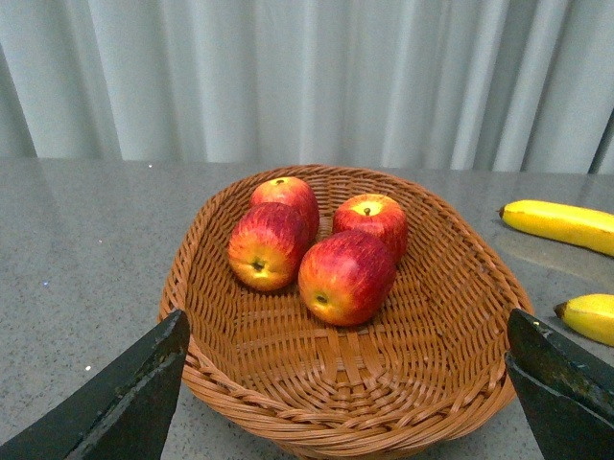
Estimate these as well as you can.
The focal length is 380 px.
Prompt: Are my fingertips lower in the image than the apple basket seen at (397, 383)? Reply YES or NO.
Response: NO

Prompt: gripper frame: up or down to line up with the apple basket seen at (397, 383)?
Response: down

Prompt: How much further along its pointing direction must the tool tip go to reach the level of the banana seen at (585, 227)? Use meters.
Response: 0.288m

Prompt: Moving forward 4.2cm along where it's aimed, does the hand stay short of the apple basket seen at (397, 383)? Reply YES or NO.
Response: YES

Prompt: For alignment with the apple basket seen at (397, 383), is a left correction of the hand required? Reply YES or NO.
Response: NO

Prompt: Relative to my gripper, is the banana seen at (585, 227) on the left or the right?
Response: right

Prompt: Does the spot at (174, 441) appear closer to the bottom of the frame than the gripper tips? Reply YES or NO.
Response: YES

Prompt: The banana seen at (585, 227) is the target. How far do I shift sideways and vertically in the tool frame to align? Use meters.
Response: right: 0.299m / down: 0.132m

